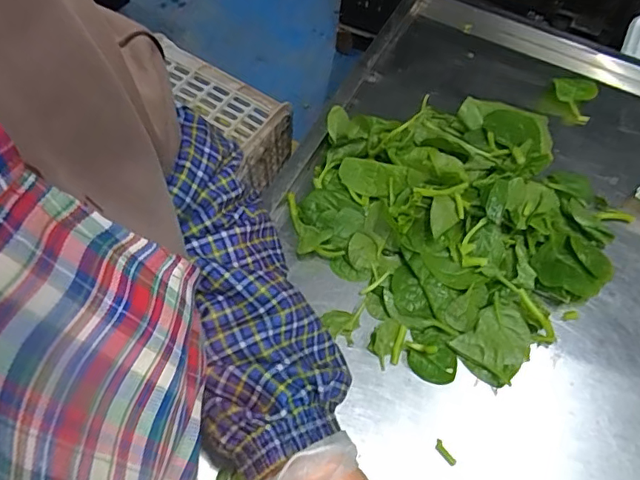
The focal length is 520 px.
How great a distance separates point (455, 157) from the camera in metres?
0.546

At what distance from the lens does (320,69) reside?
6.065 feet

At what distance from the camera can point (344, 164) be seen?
1.872 feet

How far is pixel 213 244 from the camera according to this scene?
0.339 meters

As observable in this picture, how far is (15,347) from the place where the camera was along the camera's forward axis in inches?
6.67

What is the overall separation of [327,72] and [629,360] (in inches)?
60.24

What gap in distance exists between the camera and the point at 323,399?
0.310 metres

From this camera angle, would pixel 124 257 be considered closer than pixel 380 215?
Yes

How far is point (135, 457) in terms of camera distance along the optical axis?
211 mm

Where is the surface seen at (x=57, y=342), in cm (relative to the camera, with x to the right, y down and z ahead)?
(-9.1, 3.5, 18.2)

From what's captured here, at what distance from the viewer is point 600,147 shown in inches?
24.63

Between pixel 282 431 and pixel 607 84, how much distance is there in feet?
2.196

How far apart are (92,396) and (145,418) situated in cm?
3.0

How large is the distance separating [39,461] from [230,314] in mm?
167

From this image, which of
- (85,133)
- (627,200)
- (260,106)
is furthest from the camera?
(260,106)

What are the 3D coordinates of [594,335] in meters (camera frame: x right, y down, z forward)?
(0.268, 0.093, 0.505)

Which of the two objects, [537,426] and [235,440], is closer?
[235,440]

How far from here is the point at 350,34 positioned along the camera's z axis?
6.075 ft

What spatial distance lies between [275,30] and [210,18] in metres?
0.302

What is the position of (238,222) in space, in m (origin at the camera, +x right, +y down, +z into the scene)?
(-0.055, -0.012, 0.355)

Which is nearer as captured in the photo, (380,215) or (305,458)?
(305,458)

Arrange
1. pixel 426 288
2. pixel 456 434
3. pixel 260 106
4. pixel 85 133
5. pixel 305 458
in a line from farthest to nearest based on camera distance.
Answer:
1. pixel 260 106
2. pixel 426 288
3. pixel 456 434
4. pixel 305 458
5. pixel 85 133

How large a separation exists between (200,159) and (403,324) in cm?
25.5
